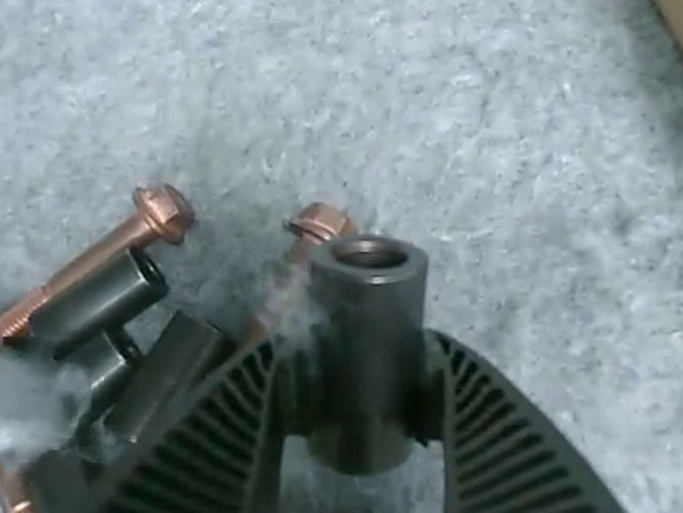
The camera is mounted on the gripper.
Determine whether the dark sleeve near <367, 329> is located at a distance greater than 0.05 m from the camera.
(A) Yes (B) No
A
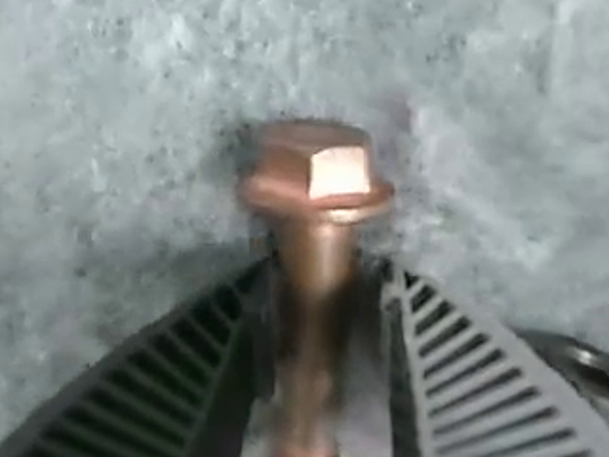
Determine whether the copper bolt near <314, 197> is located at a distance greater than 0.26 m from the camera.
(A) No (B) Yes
A
